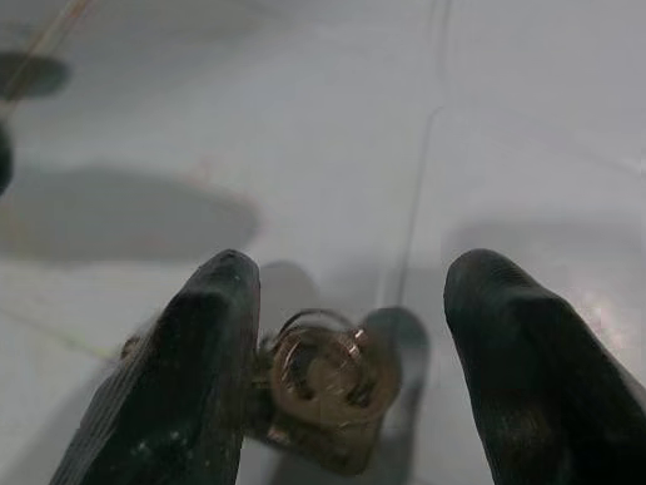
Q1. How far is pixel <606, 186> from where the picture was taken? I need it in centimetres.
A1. about 13.0 centimetres

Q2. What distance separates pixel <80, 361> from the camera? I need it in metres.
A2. about 0.117 metres

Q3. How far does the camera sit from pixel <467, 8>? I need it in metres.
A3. about 0.154 metres

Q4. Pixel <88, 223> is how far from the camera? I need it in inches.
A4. about 5.2 inches

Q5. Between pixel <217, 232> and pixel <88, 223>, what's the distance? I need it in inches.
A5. about 1.3 inches

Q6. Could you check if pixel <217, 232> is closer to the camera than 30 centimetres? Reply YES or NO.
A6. YES

